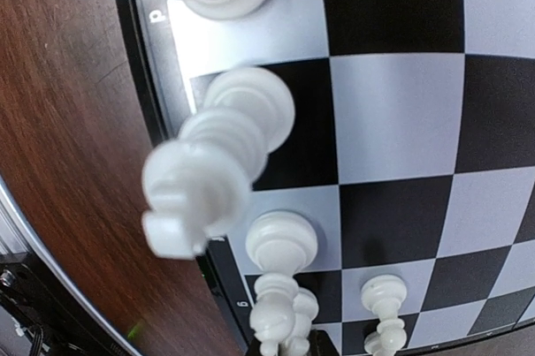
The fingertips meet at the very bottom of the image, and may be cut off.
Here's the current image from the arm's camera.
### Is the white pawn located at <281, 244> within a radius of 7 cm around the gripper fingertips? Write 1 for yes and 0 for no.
1

